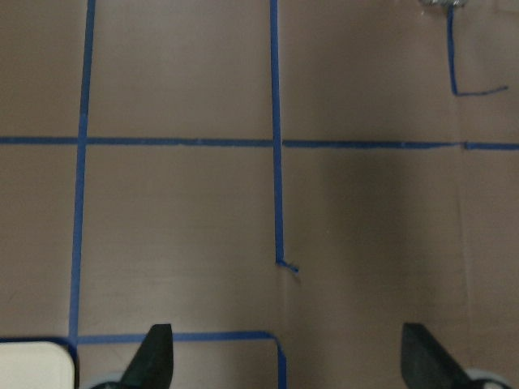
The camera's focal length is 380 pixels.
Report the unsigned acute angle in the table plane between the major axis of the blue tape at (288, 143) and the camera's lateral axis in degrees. 0 degrees
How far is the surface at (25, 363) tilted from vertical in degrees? 88 degrees
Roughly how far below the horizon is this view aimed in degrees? 87 degrees
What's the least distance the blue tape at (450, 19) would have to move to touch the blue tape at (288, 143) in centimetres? 6.0 cm
